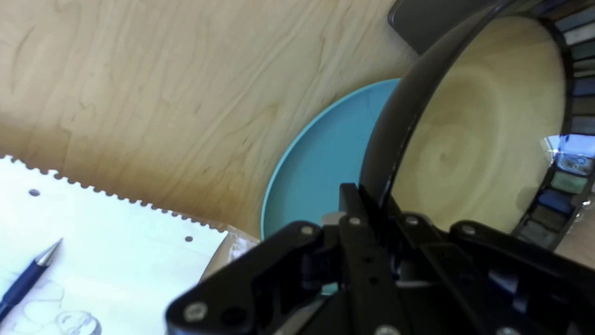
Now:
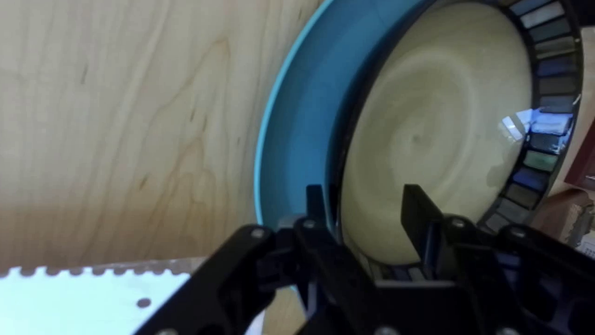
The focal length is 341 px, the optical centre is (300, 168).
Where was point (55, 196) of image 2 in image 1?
[159, 166]
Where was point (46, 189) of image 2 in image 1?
[157, 161]
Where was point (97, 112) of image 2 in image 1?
[197, 128]
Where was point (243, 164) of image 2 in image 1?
[263, 175]
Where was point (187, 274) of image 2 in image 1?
[215, 229]
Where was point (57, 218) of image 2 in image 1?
[156, 178]
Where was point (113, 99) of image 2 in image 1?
[207, 124]
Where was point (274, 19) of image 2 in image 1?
[306, 100]
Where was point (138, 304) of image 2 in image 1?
[185, 239]
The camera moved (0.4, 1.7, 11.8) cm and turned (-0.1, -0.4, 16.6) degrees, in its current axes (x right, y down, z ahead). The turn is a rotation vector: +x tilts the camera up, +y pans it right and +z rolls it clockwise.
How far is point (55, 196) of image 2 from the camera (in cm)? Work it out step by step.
Match in image 1: (159, 166)
Lens distortion: small
With the camera's turn undone = (159, 166) rotated by (0.1, 0.4, -16.6) degrees = (167, 205)
Disparity in x = 167 - 55 = 112 px
Pixels from centre = 167 - 300 = -133 px
Depth = (focal length * move right - pixels from centre * move ahead) / disparity = (341 * 0.4 - (-133) * 11.8) / 112 = (136.4 - (-1569.4)) / 112 = 1705.8 / 112 = 15.2 cm
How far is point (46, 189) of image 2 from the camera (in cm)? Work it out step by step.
Match in image 1: (157, 161)
Lens distortion: small
With the camera's turn undone = (157, 161) rotated by (0.1, 0.4, -16.6) degrees = (164, 201)
Disparity in x = 164 - 46 = 118 px
Pixels from centre = 164 - 300 = -136 px
Depth = (focal length * move right - pixels from centre * move ahead) / disparity = (341 * 0.4 - (-136) * 11.8) / 118 = (136.4 - (-1604.8)) / 118 = 1741.2 / 118 = 14.8 cm
